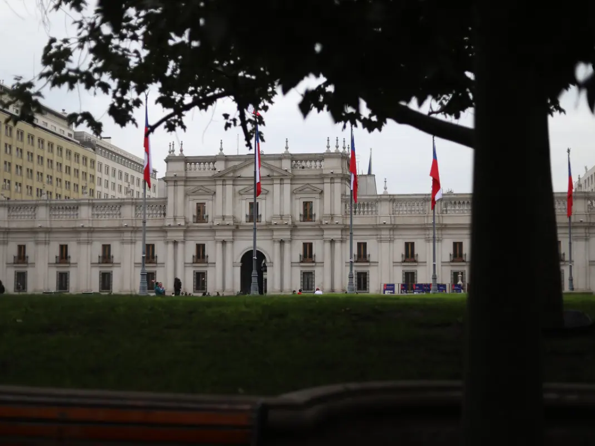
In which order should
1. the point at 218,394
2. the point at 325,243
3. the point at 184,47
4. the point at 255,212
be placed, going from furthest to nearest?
the point at 325,243 → the point at 255,212 → the point at 184,47 → the point at 218,394

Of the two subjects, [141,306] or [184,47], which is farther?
[141,306]

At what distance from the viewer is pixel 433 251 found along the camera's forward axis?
57.3 meters

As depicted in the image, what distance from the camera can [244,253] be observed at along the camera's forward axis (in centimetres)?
6122

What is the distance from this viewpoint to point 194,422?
421cm

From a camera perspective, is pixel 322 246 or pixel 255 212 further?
pixel 322 246

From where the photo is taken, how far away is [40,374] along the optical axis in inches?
229

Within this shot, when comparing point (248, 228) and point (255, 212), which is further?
point (248, 228)

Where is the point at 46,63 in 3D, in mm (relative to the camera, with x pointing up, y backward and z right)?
(2343, -10130, -3692)

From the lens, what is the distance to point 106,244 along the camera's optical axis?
206 ft

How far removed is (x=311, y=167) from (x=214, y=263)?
12.2 m

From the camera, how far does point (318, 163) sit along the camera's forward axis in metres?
61.9

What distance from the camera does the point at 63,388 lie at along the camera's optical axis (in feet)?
16.7

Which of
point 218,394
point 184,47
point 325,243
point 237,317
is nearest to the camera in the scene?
point 218,394

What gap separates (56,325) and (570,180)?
46488 mm

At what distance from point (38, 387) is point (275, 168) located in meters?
56.5

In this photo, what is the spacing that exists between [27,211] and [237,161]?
20457 millimetres

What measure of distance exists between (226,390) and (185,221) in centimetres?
5760

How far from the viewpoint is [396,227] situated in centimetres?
5940

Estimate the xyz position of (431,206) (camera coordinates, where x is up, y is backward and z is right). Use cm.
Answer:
(139, -5799, 1128)

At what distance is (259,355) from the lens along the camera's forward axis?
6.61 m

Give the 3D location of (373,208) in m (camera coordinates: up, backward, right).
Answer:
(1.30, -60.40, 6.71)

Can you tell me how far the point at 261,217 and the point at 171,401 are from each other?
57531mm
